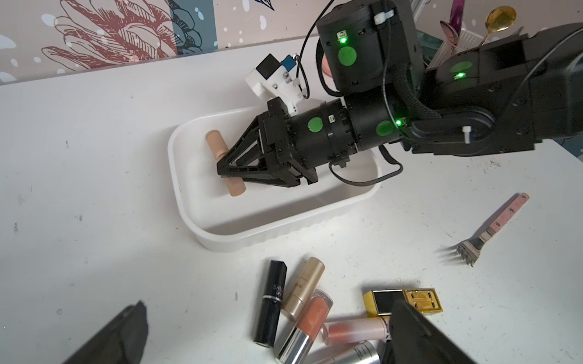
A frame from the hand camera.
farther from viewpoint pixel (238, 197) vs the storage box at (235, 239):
Pixel (238, 197)
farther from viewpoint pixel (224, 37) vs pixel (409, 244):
Pixel (224, 37)
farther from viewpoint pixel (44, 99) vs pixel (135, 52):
Pixel (135, 52)
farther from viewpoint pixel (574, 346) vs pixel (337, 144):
Pixel (574, 346)
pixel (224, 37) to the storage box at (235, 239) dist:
45.3cm
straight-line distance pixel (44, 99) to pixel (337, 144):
44.4cm
